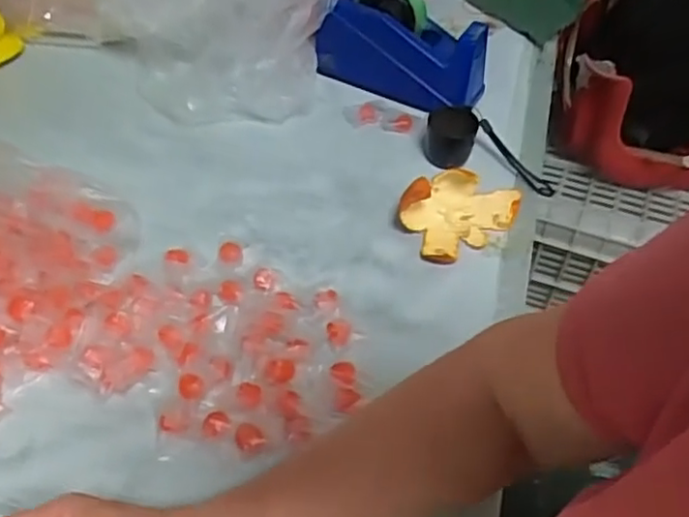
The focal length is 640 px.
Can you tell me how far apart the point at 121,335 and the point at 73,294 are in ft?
0.233

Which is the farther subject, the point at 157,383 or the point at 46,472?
the point at 157,383

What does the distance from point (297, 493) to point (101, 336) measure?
0.223 meters

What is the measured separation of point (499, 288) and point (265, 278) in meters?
0.214

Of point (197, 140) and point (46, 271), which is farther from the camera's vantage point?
point (197, 140)

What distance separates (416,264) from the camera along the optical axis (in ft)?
1.984

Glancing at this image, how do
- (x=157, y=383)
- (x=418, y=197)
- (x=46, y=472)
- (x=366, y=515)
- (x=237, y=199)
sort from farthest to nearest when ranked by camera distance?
(x=237, y=199)
(x=418, y=197)
(x=157, y=383)
(x=46, y=472)
(x=366, y=515)

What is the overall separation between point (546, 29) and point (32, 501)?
79.0 centimetres

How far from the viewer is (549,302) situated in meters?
0.950

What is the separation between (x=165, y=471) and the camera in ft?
1.549

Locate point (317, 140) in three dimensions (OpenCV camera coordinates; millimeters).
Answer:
(-30, -131, 707)

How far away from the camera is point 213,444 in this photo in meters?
0.478

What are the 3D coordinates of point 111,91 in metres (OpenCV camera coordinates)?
(-0.281, -0.201, 0.769)

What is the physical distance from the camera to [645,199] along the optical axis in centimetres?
88.8

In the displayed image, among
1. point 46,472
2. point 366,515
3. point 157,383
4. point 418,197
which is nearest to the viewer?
point 366,515

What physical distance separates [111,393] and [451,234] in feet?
1.117

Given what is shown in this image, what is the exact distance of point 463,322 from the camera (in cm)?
56.2

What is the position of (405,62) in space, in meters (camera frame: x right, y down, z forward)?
(0.069, -0.222, 0.720)

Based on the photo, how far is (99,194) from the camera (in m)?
0.627

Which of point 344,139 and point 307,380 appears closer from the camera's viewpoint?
point 307,380

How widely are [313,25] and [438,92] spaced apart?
16.2 cm

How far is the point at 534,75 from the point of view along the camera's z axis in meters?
0.818

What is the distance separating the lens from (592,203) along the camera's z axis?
87.6cm
